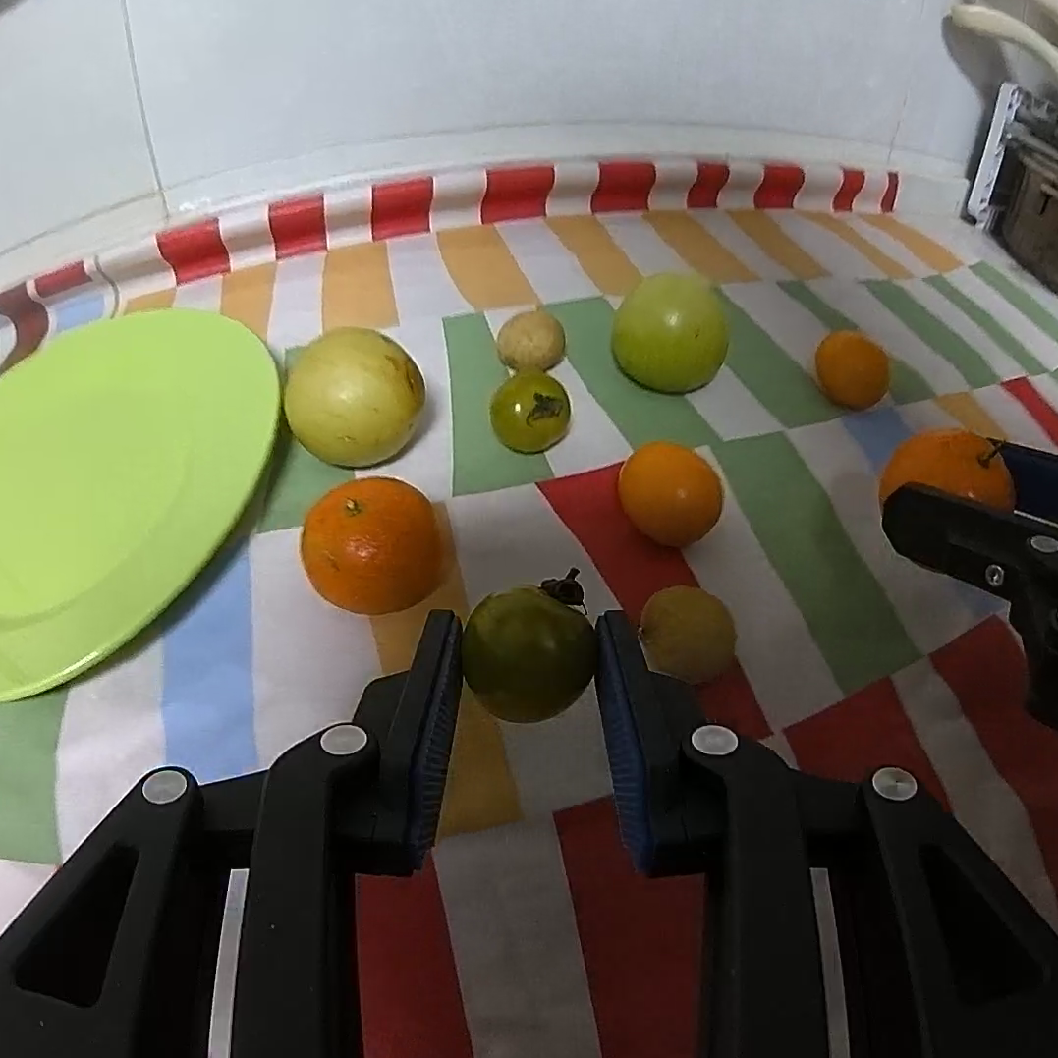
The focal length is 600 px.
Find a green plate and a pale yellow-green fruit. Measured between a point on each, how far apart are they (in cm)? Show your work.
Green plate: pixel (73, 500), depth ≈ 20.2 cm
Pale yellow-green fruit: pixel (351, 394), depth ≈ 19.3 cm
Difference in the image plane ≈ 13.8 cm
Depth difference = 20.2 - 19.3 = 0.9 cm
Straight-line distance = √(difference in the image plane² + depth difference²) = √(13.8² + 0.9²) = 13.8 cm
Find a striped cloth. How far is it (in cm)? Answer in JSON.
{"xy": [521, 961], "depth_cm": 11.0}
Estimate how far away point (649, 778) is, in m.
0.072
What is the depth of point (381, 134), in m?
0.331
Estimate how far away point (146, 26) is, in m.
0.225
